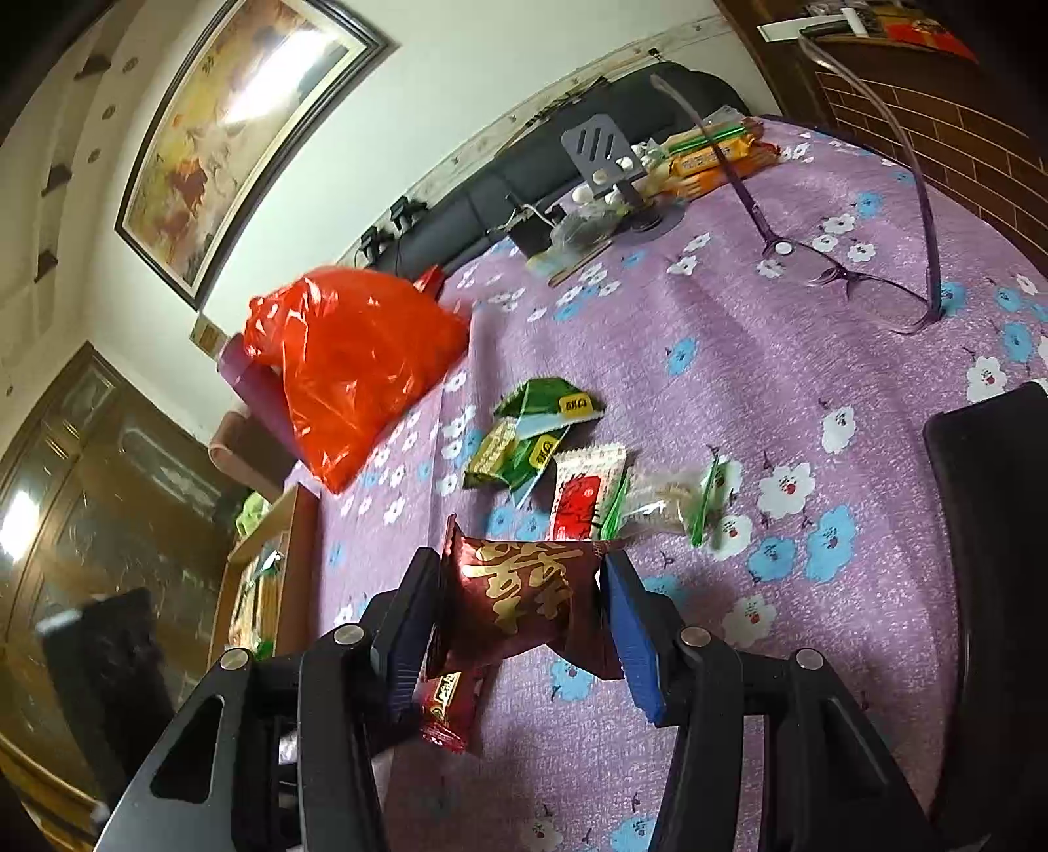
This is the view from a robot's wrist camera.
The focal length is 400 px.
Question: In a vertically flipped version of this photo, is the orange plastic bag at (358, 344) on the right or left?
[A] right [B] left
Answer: [B]

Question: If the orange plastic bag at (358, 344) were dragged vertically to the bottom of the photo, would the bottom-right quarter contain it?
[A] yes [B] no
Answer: [B]

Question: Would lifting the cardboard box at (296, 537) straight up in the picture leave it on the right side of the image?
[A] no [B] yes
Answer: [A]

